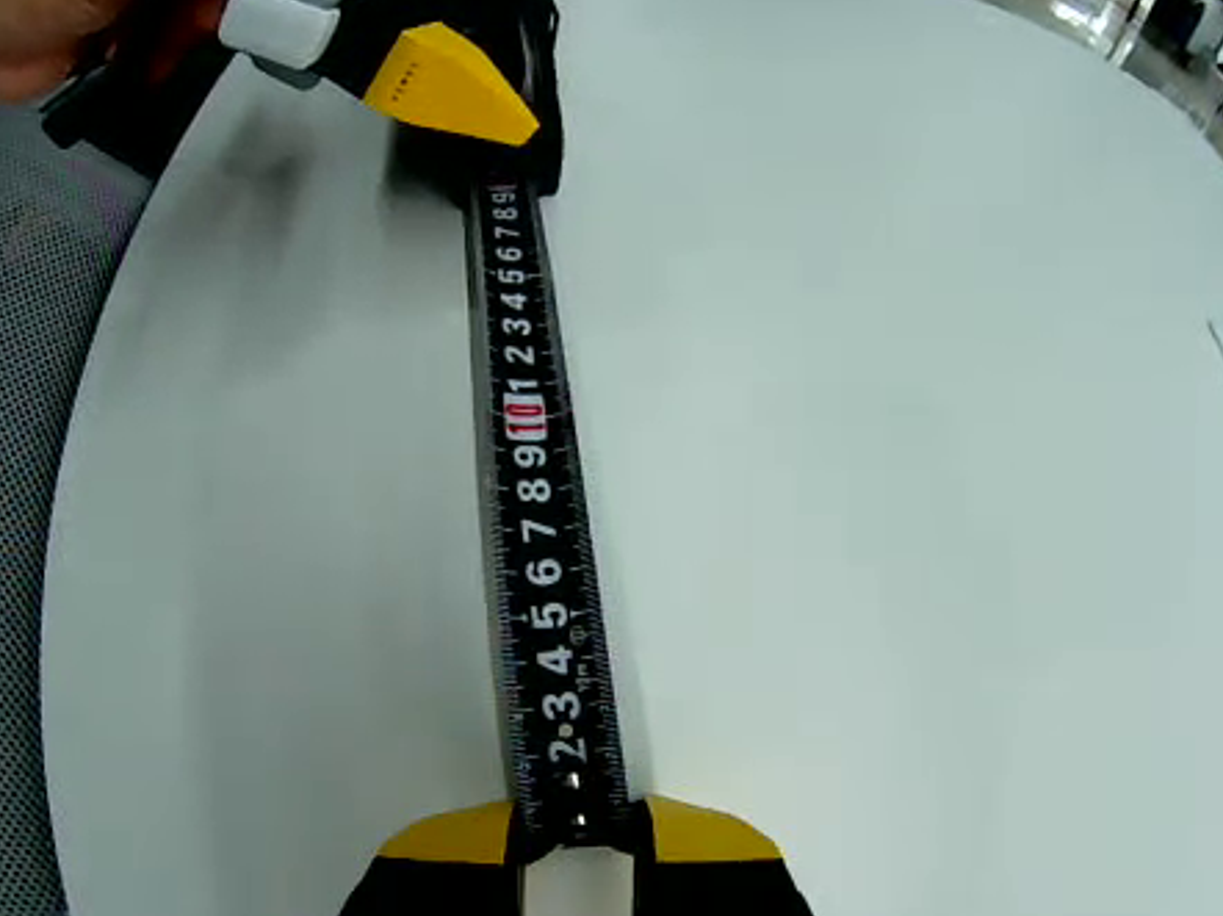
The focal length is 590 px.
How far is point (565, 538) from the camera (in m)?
0.125
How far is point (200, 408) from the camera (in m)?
0.163
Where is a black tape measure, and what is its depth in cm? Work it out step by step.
Location: (549, 624)
Opposite edges: (484, 520), (585, 505)
Apparent size = √((585 − 484)² + (520 − 505)²) = 102 px
Real size ≈ 2.2 cm
Depth = focal length × real size / apparent size = 590 × 2.2 / 102 = 12.7 cm
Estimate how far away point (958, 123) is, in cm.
20.0
